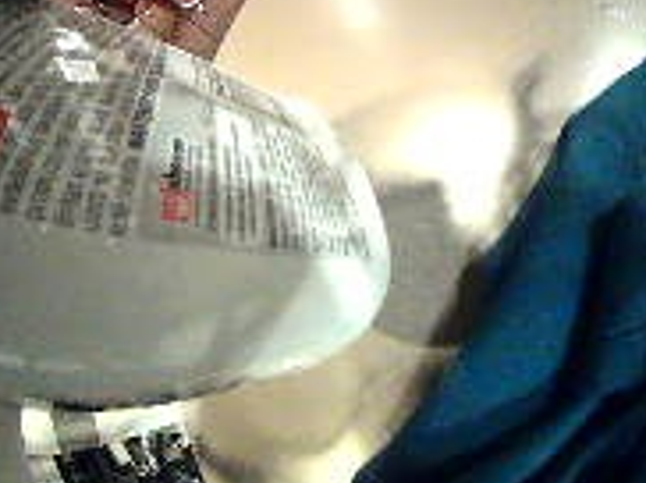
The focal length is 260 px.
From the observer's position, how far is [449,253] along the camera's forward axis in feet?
0.343

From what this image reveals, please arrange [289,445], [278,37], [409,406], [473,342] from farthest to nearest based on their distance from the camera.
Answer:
1. [278,37]
2. [289,445]
3. [409,406]
4. [473,342]

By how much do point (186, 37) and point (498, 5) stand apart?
2318 mm

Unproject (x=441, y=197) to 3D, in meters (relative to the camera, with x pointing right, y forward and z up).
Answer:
(0.050, 0.107, 0.018)

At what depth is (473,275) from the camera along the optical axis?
0.099 meters

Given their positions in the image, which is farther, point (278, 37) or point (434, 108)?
point (278, 37)

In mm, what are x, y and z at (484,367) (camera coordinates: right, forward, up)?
(52, 75, -41)

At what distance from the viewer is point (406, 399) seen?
0.108 meters

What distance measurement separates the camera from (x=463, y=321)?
100 mm

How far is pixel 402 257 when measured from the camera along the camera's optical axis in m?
0.114

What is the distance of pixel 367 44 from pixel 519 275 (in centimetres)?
14.1

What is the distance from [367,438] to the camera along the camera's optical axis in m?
0.114

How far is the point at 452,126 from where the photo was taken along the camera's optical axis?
106mm

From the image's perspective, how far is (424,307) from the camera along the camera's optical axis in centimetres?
10.8

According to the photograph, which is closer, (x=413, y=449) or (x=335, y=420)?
(x=413, y=449)

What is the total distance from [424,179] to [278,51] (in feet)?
0.470

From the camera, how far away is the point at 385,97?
123 mm

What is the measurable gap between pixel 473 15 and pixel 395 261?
0.448 feet

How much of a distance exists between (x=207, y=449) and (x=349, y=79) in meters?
0.267

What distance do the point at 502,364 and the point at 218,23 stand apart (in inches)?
83.34

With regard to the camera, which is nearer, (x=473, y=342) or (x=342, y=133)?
(x=473, y=342)

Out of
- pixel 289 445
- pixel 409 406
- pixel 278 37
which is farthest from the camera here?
pixel 278 37

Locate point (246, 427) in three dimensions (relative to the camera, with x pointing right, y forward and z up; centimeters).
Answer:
(-4.6, 14.6, -11.8)
